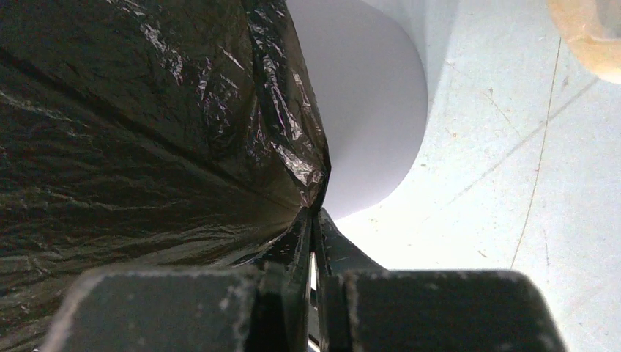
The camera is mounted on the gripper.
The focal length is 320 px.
The spot at pixel [535, 34] appears at a camera distance of 18.2 cm.
The depth at the spot at pixel [465, 250] is 22.6 cm.
Along the camera's viewing axis, the spot at pixel [592, 131] is 16.8 cm out.
The spot at pixel [138, 281] sits 3.4 cm from the camera.
From where the picture was taken, the spot at pixel [555, 65] is about 17.7 cm away.
A string stretched from the spot at pixel [138, 281] to the spot at pixel [535, 34] would measure 23.0 cm.
The camera sees the spot at pixel [562, 275] at a depth of 18.4 cm.
Looking through the camera, the spot at pixel [604, 177] is about 16.6 cm away.
